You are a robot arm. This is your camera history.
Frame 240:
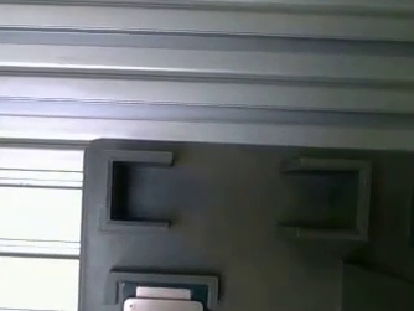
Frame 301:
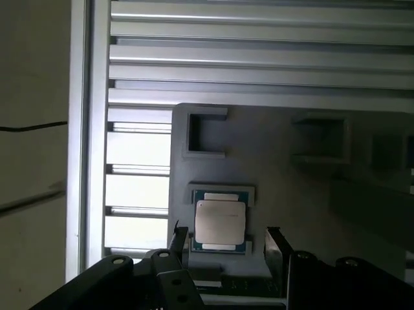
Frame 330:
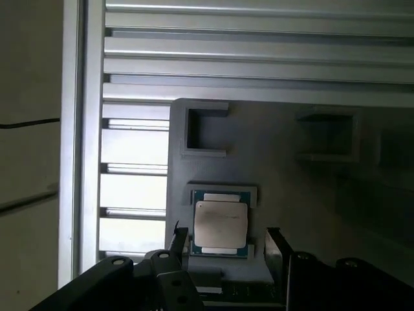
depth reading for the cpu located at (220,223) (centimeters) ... 20.4
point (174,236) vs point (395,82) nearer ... point (174,236)
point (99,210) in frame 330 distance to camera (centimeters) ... 22.8
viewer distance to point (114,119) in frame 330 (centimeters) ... 22.6
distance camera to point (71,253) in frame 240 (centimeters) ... 26.5
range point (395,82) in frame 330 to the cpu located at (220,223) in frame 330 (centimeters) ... 19.4
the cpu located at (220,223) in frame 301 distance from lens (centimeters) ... 21.6
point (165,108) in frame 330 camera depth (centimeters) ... 22.4
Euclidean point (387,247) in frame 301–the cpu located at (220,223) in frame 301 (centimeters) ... 15.7
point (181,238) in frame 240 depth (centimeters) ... 26.5
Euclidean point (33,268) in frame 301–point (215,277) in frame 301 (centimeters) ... 121.4
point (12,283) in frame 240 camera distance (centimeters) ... 26.0
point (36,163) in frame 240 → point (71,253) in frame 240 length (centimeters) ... 5.4
